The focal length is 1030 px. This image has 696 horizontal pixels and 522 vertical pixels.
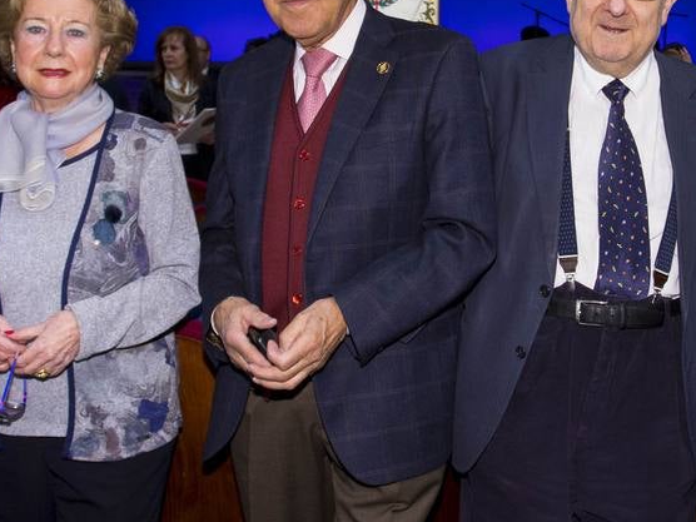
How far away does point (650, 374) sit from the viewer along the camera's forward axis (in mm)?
1649

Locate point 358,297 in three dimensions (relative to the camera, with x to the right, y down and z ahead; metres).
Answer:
(0.02, 0.05, 1.55)

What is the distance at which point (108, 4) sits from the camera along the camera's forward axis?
69.1 inches

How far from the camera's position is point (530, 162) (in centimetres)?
169

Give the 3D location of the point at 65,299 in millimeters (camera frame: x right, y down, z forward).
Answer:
(-426, 58, 1647)

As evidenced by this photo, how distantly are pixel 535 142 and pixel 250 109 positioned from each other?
480mm

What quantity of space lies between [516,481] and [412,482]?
17 centimetres

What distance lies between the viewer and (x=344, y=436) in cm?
164

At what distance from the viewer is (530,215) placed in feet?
5.48

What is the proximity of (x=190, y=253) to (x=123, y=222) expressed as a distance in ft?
0.38

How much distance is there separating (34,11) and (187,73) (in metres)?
3.64

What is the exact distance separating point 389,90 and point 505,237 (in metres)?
0.31

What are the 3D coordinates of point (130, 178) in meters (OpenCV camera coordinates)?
(-0.34, -0.13, 1.70)

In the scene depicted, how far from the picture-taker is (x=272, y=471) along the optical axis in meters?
1.74

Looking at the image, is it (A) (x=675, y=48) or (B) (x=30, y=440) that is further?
(A) (x=675, y=48)

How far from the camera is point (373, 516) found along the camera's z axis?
1.71 m

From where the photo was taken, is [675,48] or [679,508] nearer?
[679,508]

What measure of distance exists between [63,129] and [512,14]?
10.3m

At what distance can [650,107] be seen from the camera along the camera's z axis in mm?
1713

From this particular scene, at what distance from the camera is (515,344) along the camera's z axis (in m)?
1.66

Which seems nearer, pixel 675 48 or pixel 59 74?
pixel 59 74
